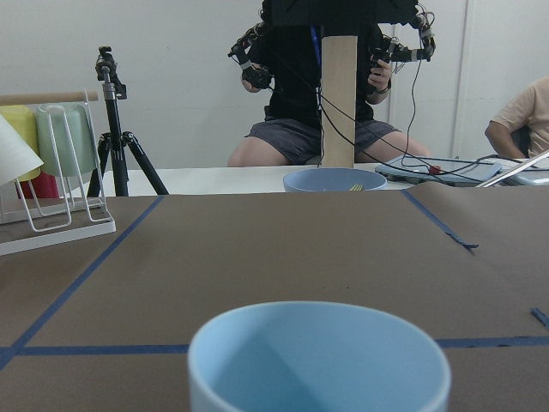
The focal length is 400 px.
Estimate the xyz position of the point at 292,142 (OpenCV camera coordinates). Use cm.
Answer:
(6.6, -24.5, 147.7)

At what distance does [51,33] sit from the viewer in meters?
2.303

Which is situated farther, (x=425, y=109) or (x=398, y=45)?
(x=425, y=109)

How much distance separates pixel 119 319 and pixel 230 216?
0.253 m

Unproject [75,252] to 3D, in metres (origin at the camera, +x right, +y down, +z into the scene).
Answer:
(-0.227, 0.051, 0.455)

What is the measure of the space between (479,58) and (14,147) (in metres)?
2.642

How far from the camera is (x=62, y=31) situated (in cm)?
230.3

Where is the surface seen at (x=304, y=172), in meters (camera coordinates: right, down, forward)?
(0.063, -0.076, 0.838)

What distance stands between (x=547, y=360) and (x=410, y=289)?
11.5 cm

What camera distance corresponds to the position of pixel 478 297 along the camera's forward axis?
1.122 ft

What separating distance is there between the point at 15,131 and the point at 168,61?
2.115 metres

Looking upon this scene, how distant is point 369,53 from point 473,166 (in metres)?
0.543

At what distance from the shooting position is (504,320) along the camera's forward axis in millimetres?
309

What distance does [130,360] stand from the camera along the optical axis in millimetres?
278

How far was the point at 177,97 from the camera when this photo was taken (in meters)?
2.454

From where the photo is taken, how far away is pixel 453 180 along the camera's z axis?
99.7 cm

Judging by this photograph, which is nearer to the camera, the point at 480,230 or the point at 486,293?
the point at 486,293

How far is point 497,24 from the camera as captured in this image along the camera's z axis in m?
2.365

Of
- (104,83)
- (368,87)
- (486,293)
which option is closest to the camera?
(486,293)

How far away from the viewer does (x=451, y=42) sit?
239.2cm

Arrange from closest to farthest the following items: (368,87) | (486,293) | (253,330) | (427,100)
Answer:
1. (253,330)
2. (486,293)
3. (368,87)
4. (427,100)

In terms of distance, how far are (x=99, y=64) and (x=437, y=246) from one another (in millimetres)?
691

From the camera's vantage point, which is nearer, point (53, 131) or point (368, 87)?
point (53, 131)
